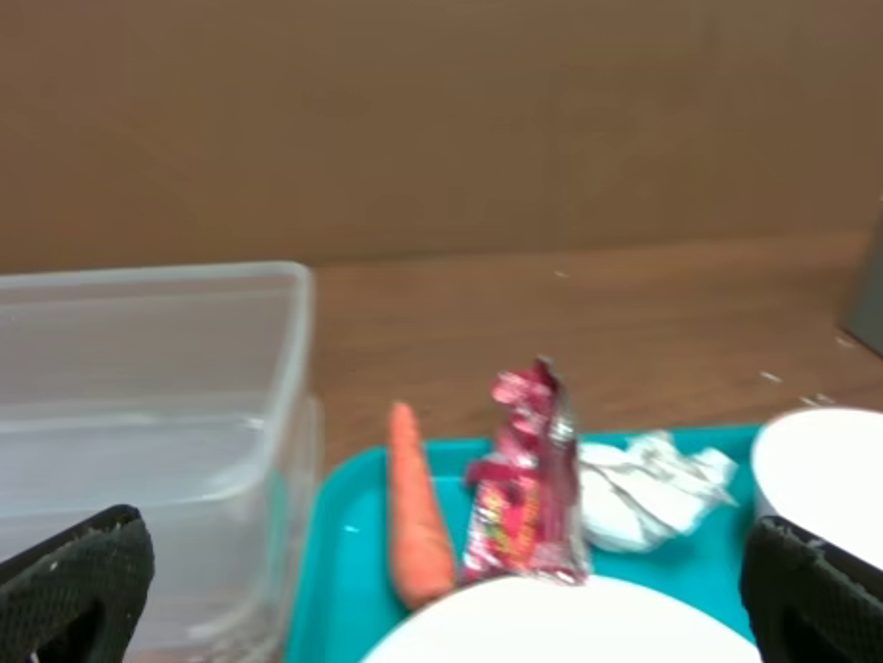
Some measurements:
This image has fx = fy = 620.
**Question:** State whether the red snack wrapper at 526,526 appears left or right of the gripper. Answer in a sentence.
**Answer:** I'm going with right.

**Question:** State whether the teal tray at 346,606 appears left or right of the gripper. Answer in a sentence.
**Answer:** I'm going with left.

**Question:** What's the camera depth reading for the teal tray at 346,606? Tell me briefly.
**Answer:** 278 mm or so.

**Question:** Estimate how much forward motion is left before the fingertips draw level with the red snack wrapper at 526,526. Tell me briefly.
**Answer:** 152 mm along the approach axis.

